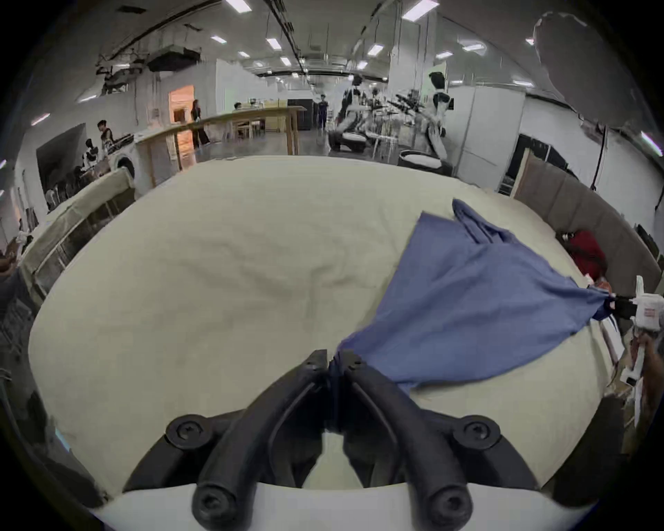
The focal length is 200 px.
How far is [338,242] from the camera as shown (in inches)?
12.49

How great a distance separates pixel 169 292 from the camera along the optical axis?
0.694 feet

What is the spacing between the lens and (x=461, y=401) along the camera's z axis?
136 millimetres

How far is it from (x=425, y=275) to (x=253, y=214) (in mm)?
342

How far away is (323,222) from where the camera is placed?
1.199 ft

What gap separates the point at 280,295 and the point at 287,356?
0.260 feet

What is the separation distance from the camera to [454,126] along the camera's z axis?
245.8cm

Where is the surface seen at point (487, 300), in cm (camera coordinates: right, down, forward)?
(21.4, 4.8, 21.3)

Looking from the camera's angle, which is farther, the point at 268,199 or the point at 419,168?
the point at 419,168

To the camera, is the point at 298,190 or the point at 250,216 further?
the point at 298,190

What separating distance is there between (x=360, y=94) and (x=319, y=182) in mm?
3359

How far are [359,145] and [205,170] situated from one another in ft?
10.36

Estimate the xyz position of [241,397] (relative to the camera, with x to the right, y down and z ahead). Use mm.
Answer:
(-79, 115, 136)

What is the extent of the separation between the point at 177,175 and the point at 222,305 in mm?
939

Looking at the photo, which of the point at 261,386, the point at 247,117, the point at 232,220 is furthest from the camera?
the point at 247,117

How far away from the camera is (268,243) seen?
1.002 ft

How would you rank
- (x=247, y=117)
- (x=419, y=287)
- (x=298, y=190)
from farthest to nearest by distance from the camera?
(x=247, y=117) > (x=298, y=190) > (x=419, y=287)

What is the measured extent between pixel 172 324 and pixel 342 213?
356mm

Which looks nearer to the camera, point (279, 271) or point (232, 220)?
point (279, 271)

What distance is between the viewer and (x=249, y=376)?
0.500ft

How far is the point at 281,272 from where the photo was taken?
0.840 feet

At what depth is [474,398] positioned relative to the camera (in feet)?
0.45

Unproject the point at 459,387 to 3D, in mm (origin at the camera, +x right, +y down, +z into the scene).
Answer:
(128, 122, 146)
